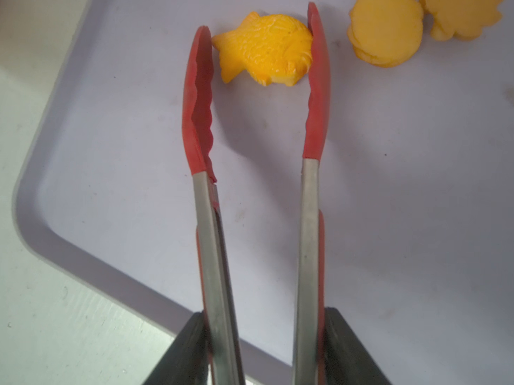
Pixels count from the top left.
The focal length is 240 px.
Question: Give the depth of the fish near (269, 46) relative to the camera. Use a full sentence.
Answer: Along the camera's viewing axis, the fish near (269, 46) is 12.8 cm out.

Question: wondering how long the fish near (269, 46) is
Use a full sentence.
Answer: The maximum extent of the fish near (269, 46) is roughly 5.4 cm.

